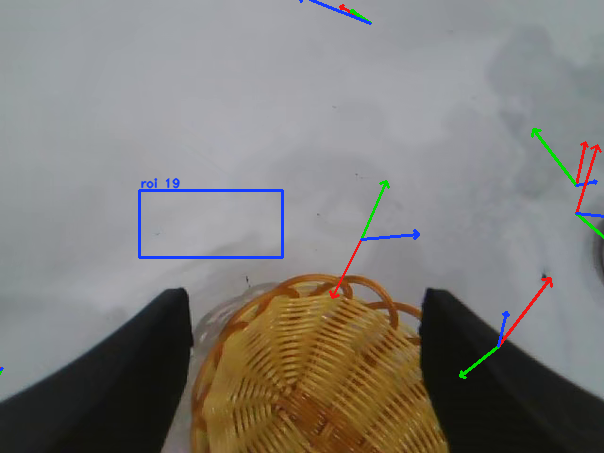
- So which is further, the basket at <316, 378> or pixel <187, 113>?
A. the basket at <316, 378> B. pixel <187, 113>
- B
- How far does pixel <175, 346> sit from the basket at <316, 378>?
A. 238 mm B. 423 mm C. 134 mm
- C
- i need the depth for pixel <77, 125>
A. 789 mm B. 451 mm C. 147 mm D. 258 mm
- D
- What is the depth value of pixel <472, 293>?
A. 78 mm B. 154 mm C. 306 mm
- C
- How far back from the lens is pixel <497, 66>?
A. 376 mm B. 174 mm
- A
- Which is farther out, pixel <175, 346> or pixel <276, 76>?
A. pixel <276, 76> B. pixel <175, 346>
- A
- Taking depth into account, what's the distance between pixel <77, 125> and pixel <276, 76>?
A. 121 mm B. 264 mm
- A
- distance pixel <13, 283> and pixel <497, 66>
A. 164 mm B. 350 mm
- B
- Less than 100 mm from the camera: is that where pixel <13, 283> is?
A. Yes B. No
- B
